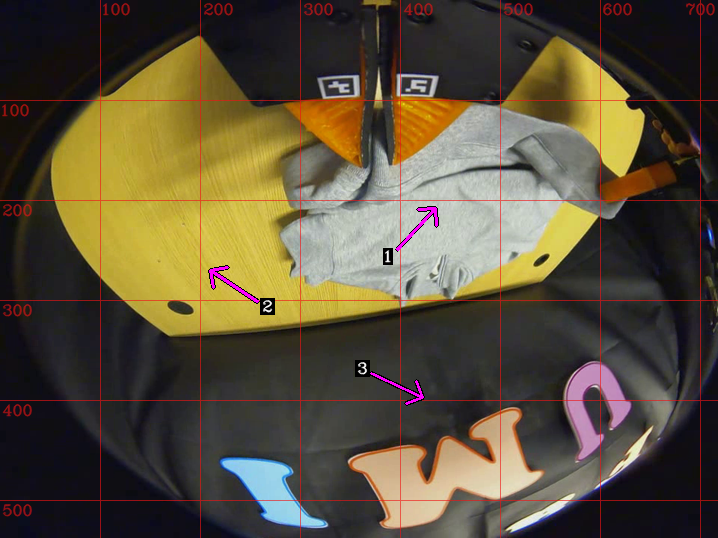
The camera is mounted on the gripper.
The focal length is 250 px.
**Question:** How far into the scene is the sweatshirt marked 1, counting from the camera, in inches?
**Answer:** 10.4

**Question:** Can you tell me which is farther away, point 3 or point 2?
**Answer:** point 3

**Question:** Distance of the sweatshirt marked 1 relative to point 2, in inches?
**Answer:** 12.7

